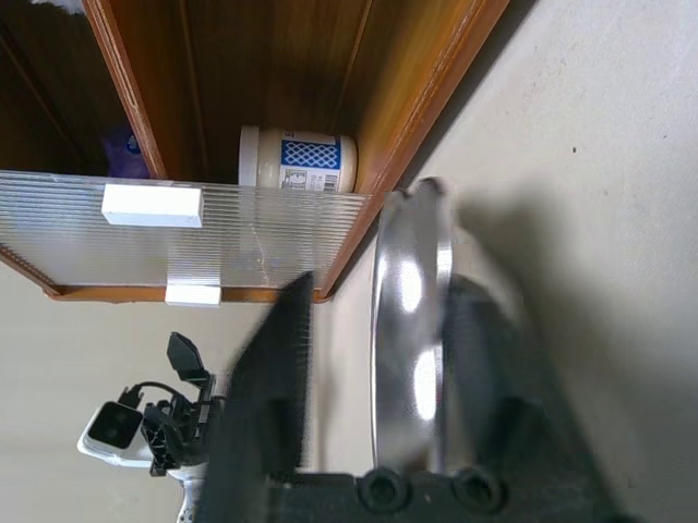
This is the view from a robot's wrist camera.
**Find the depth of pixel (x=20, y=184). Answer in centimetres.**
Roughly 27.9cm from the viewpoint.

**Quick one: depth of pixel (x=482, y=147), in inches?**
6.9in.

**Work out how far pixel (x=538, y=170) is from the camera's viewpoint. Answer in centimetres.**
It's roughly 14.1cm from the lens.

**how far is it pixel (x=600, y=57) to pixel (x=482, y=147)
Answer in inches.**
The distance is about 2.5in.

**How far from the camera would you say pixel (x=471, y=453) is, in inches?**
Roughly 3.2in from the viewpoint.

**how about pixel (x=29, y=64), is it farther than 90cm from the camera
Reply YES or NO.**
NO.

